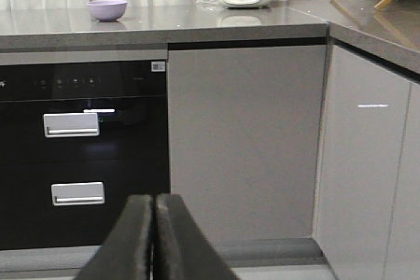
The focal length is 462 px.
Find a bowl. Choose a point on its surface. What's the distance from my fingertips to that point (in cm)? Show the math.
Where the fingertips would meet: at (154, 228), depth ≈ 12.0 cm
Bowl: at (107, 8), depth ≈ 142.4 cm
Forward = object depth − fingertip depth = 142.4 − 12.0 = 130.4 cm
Right of the fingertips ≈ -14.3 cm
Down from the fingertips ≈ -35.3 cm
Total distance = √(forward² + right² + down²) = √(130.4² + (-14.3)² + (-35.3)²) = 135.8 cm
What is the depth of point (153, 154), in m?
1.43
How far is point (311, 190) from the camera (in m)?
1.49
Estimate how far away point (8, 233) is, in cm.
151.6
